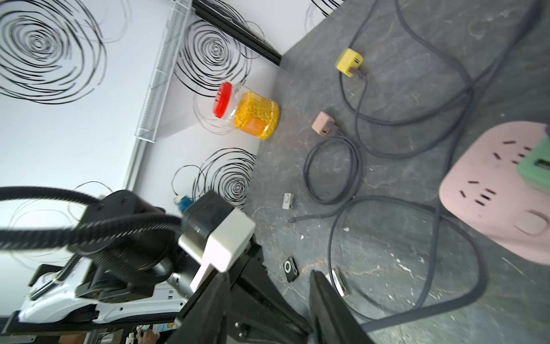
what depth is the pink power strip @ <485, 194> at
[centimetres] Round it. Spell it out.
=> Eighteen centimetres.
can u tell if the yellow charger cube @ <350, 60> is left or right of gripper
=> Right.
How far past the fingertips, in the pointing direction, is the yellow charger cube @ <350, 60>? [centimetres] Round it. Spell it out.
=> Thirty-nine centimetres.
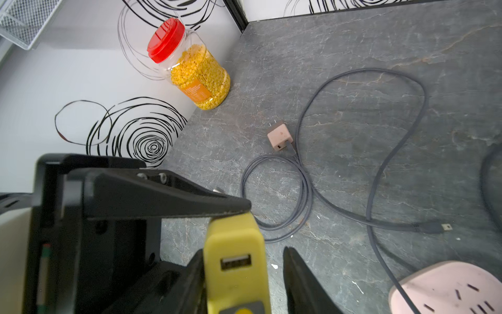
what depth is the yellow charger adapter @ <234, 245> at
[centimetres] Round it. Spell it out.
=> Seven centimetres.
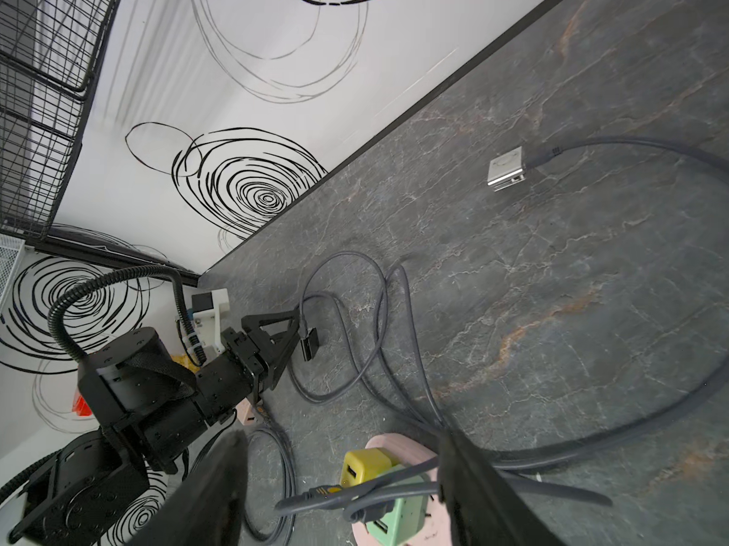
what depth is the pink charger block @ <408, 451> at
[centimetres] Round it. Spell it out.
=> Twenty-seven centimetres.
